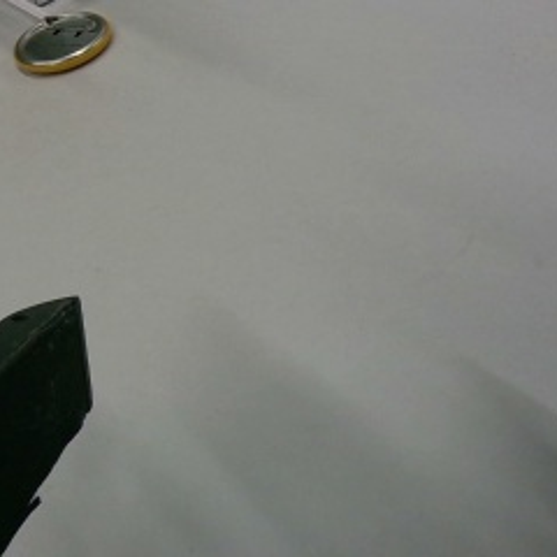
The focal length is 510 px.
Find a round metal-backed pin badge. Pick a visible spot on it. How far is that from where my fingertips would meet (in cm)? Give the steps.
Where the fingertips would meet: at (322, 307), depth ≈ 11.2 cm
Round metal-backed pin badge: at (63, 42), depth ≈ 22.1 cm
Ahead = object depth - fingertip depth = 22.1 - 11.2 = 10.9 cm
Right of the fingertips ≈ -10.5 cm
Down from the fingertips ≈ -11.0 cm
Total distance = √(ahead² + right² + down²) = √(10.9² + (-10.5)² + (-11.0)²) = 18.7 cm
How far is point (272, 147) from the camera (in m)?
0.172
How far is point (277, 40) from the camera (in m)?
0.208
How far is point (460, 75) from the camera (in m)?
0.182
